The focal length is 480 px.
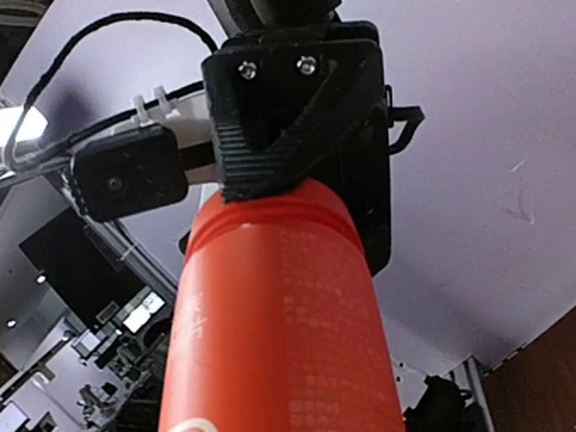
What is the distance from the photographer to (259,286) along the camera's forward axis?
93 mm

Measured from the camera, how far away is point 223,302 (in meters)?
0.092

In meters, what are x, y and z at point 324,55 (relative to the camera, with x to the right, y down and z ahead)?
(0.012, -0.054, 0.155)

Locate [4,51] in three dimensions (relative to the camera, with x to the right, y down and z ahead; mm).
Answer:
(-1850, -1099, 2618)

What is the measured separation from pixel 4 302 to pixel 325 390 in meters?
5.039

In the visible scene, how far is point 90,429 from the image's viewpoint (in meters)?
3.353

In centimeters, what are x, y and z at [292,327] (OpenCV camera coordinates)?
(0.1, 2.0, 8.5)

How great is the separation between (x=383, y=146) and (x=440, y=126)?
0.513m

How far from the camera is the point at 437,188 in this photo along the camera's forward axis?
67.8 cm

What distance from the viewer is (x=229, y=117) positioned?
139mm

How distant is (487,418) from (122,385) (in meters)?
3.993

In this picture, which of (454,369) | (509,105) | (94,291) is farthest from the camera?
(94,291)

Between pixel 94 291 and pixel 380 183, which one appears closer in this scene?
pixel 380 183

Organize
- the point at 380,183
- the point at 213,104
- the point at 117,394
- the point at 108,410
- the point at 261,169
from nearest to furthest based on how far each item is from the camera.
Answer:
1. the point at 261,169
2. the point at 213,104
3. the point at 380,183
4. the point at 108,410
5. the point at 117,394

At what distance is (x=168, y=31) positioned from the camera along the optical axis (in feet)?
2.192

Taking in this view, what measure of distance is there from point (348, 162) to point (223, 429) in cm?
13.2

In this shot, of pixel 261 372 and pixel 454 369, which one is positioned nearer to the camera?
pixel 261 372

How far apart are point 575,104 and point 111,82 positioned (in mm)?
714

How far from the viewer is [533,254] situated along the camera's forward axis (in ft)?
2.216

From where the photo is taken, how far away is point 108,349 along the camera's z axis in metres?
4.097

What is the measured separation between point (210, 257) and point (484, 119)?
62.7 cm

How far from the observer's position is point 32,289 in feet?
13.800

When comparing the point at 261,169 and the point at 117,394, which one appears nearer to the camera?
the point at 261,169
